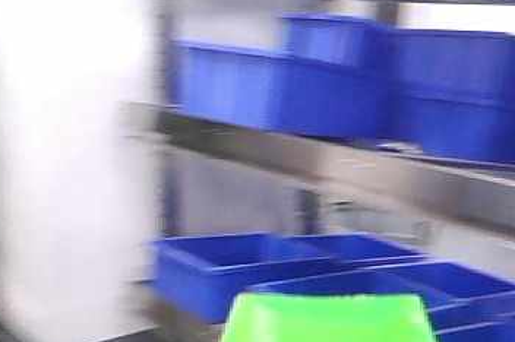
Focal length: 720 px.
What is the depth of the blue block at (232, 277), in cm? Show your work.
Physical span: about 49.9 cm
Edge pixels: (152, 283), (326, 272)
Span in the image = sqrt((326 - 152)^2 + (283 - 272)^2) = 174 px
Distance from the camera = focal length * physical span / span in the image = 720 * 49.9 / 174 = 206.5 cm
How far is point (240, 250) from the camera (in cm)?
228.3
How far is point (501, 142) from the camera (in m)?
1.80
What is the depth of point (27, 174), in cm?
207.7
